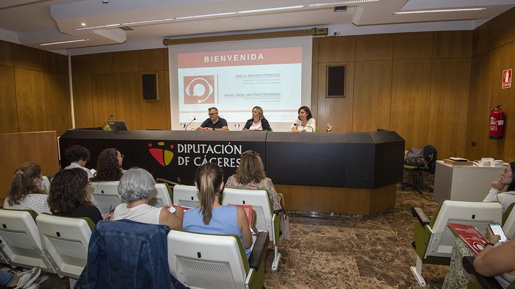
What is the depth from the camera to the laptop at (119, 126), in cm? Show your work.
Edges: (108, 125), (126, 125)
True size parallel to the image plane ~ 32.5 cm
Size in the image = 126 - 108 = 18 px
Focal length ~ 270 px
Depth = focal length * true size / size in the image = 270 * 32.5 / 18 = 487.5 cm
